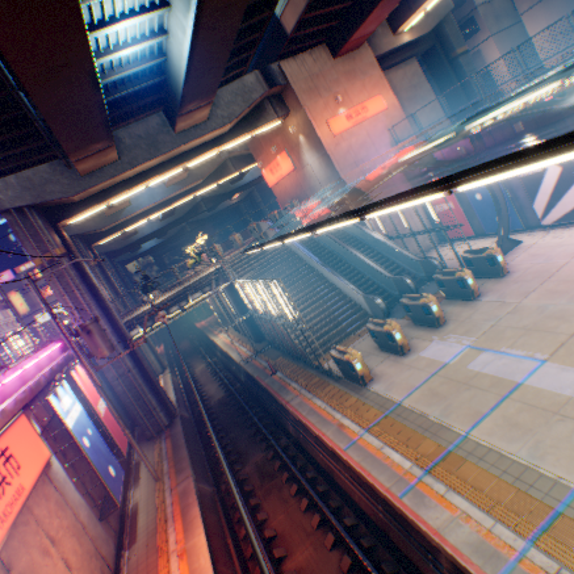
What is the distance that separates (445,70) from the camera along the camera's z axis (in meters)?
30.4

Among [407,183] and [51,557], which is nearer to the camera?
[51,557]

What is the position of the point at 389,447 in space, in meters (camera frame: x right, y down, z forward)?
(2.91, 4.44, 12.24)

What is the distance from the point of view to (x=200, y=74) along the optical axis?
17047 millimetres

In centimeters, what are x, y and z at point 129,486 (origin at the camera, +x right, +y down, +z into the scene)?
(-672, 843, 1906)

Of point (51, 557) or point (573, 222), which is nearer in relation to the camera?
point (51, 557)

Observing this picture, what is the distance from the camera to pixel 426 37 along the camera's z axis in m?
29.7

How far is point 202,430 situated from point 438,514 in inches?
674

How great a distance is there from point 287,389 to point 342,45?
788 inches

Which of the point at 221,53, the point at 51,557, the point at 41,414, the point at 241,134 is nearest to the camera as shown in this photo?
the point at 51,557

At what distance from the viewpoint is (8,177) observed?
20.7 metres

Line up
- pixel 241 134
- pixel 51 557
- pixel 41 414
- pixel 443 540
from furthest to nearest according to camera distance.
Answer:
pixel 241 134 → pixel 41 414 → pixel 51 557 → pixel 443 540

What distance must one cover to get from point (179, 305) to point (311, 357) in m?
12.5

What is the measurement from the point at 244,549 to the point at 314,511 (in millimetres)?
2452

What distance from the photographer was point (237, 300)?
29.0m

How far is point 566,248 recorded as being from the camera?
56.5 ft

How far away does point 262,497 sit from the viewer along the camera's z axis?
15.7 metres

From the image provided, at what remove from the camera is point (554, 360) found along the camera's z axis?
11.6 meters

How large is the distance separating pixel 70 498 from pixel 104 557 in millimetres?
2022

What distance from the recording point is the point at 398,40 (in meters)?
27.4

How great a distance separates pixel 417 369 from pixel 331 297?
358 inches

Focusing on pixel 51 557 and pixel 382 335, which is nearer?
pixel 51 557

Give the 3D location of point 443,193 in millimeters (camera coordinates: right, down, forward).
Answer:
(1995, -1205, 5214)
